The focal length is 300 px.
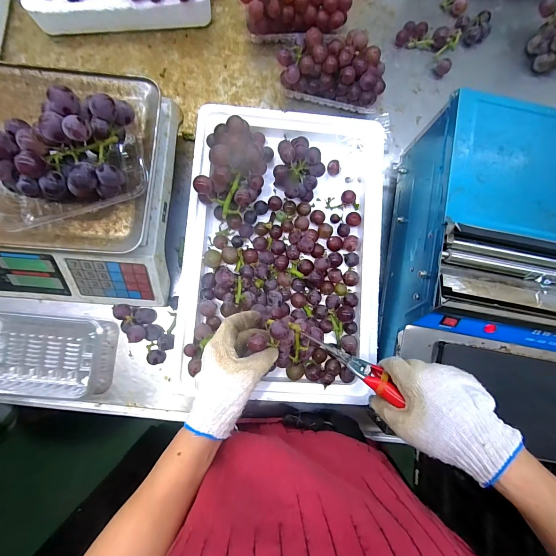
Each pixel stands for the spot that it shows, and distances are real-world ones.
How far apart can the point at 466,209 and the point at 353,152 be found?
210 millimetres

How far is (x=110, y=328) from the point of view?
0.47m

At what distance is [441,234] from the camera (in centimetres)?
34.8

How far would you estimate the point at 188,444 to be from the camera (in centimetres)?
29.6

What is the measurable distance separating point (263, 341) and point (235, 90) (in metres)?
0.45

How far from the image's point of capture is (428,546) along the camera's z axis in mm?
199

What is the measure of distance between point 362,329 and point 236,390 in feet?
0.76

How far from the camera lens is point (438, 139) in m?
0.39

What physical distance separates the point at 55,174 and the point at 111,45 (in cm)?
37.0

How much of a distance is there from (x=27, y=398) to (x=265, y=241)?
1.410ft

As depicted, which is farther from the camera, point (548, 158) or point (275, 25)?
point (275, 25)

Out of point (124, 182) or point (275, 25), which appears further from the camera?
point (275, 25)

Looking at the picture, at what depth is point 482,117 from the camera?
0.36 meters

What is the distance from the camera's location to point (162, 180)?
1.367ft

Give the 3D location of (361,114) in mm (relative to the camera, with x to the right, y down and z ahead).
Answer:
(152, -297, 539)

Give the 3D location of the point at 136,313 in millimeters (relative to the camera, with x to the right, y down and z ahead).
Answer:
(-218, 55, 454)

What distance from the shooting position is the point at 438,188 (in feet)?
1.22

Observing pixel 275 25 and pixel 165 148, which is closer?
pixel 165 148

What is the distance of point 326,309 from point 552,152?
0.34 metres

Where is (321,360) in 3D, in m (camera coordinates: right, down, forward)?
(0.067, 0.126, 0.454)

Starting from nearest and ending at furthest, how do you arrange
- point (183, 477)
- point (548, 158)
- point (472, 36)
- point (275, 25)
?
point (183, 477), point (548, 158), point (275, 25), point (472, 36)

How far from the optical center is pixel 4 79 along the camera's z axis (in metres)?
0.40

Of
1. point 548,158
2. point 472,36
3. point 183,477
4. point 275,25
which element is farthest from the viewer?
point 472,36
